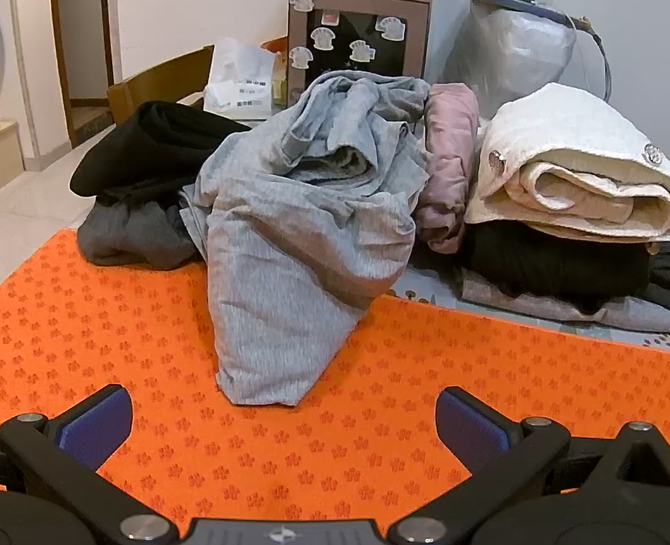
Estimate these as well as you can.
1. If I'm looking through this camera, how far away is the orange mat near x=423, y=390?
Roughly 38.6 centimetres.
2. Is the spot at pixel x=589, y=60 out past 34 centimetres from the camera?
Yes
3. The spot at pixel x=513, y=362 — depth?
Roughly 42.1 centimetres.
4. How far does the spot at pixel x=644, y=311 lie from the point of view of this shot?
Close to 46.1 centimetres.
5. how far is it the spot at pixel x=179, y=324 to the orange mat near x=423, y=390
roughly 23.1 centimetres
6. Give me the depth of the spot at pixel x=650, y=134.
That's 96.1 centimetres.
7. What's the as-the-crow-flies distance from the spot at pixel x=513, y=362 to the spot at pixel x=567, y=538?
39.8 centimetres
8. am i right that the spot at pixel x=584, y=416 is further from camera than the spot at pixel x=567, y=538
Yes
